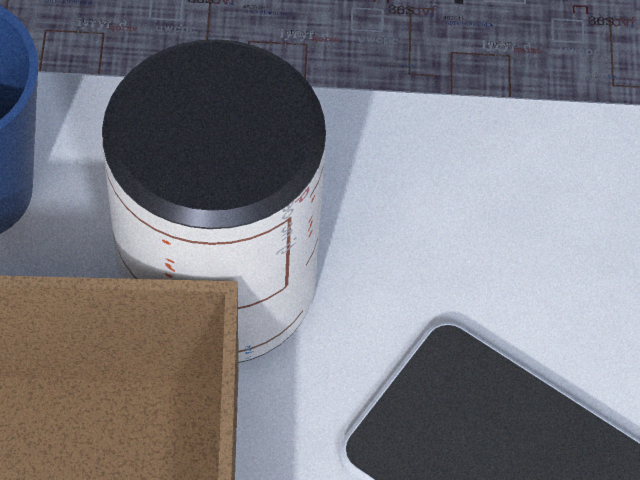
What distance is the can at <220, 179> from the camera at? Roughly is fine.
59 centimeters.

How far away from the viewer does the spot at pixel <92, 213> sit? Roughly is fine.
71 centimeters.

distance camera the spot at pixel <243, 81>
Roughly is fine.
61 centimeters.

The spot at pixel <64, 14> is further than the spot at pixel <141, 303> by how much? Roughly is fine.
93 centimeters.

What's the camera depth reading for the spot at pixel <116, 211>? Roughly is fine.
62 centimeters.

